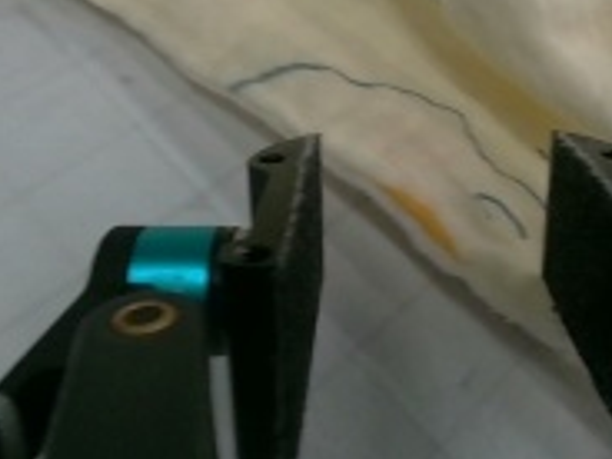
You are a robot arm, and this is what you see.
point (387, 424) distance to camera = 4.5 inches.
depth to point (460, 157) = 4.2 inches.
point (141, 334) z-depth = 2.6 inches.
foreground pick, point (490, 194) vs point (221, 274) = Point (221, 274).
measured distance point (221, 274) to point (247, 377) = 0.4 inches.
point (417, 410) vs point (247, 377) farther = Point (417, 410).
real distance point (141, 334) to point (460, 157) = 2.3 inches.
